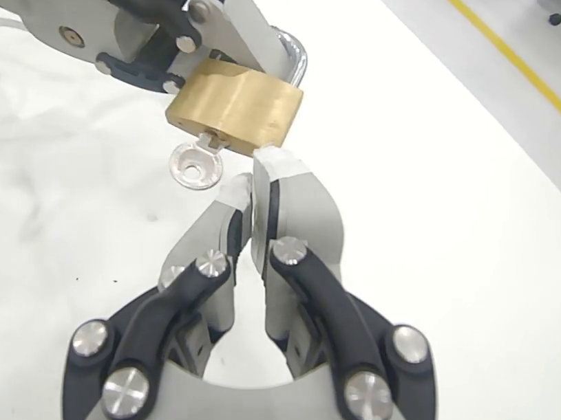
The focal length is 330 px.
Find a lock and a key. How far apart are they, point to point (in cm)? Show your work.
Lock: pixel (236, 105), depth: about 13.0 cm
Key: pixel (196, 166), depth: about 13.1 cm
Gap across the image: about 2.9 cm
Depth gap = 13.1 - 13.0 = 0.1 cm
Total distance = sqrt(gap across the image^2 + depth gap^2) = sqrt(2.9^2 + 0.1^2) = 2.9 cm
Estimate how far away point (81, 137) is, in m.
0.288
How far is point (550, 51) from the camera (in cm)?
172.0
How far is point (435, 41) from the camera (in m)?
1.579
